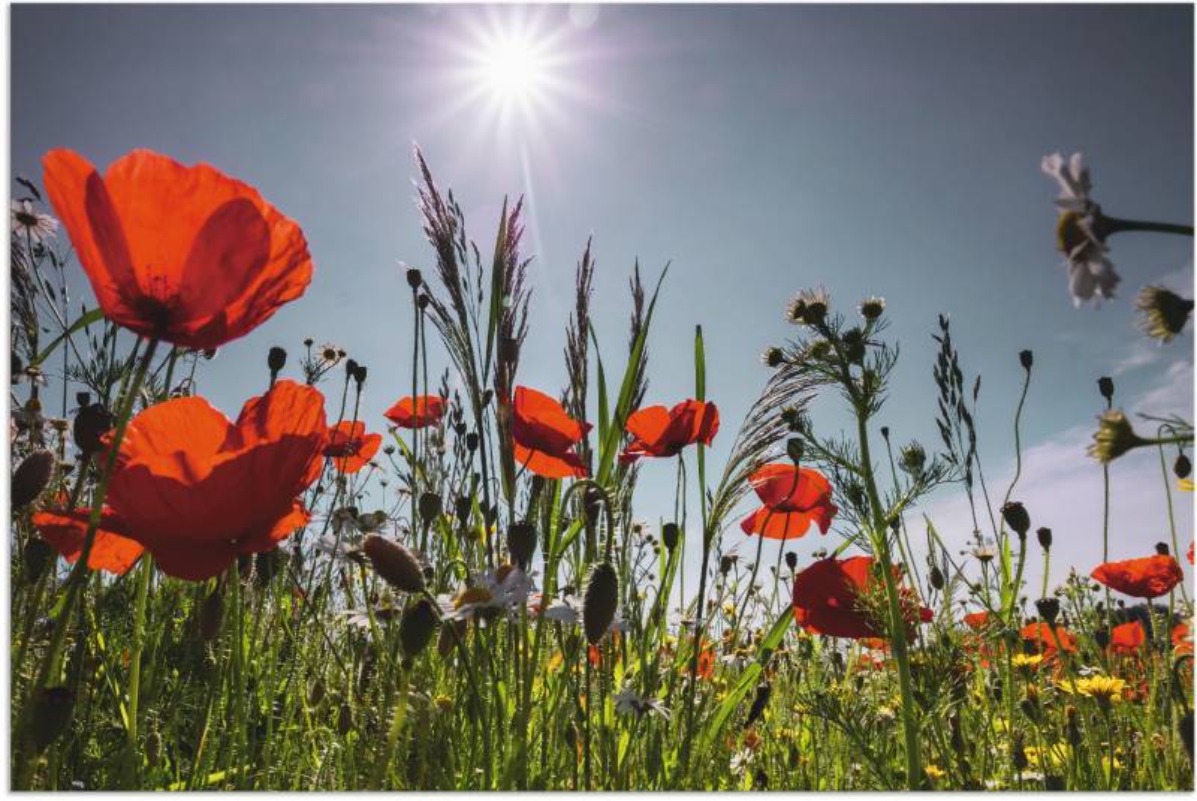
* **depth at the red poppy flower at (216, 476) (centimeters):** 23
